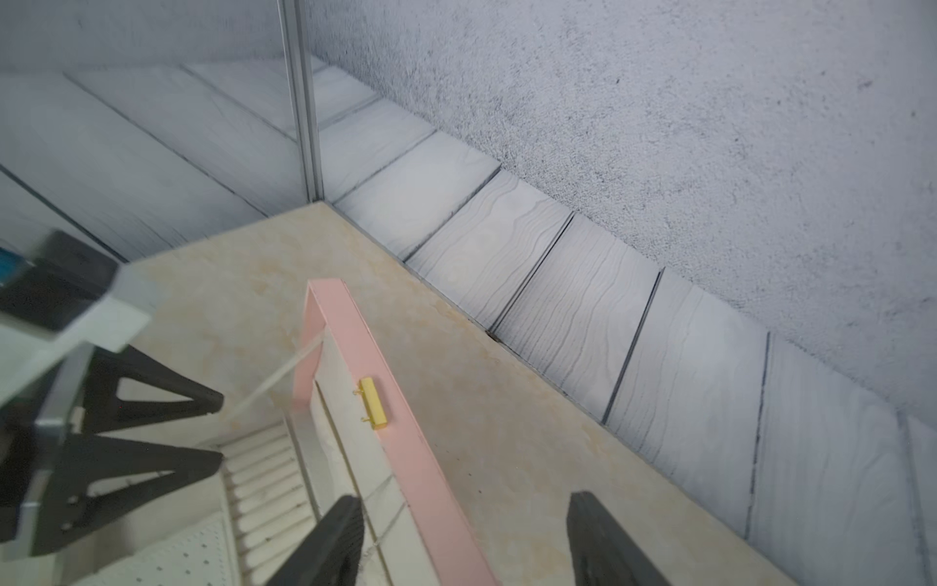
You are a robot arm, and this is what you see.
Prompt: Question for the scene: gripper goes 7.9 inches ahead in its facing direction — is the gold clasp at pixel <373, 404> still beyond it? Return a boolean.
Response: False

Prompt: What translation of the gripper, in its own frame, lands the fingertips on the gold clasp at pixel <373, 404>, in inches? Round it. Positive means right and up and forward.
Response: -2, -2, 4

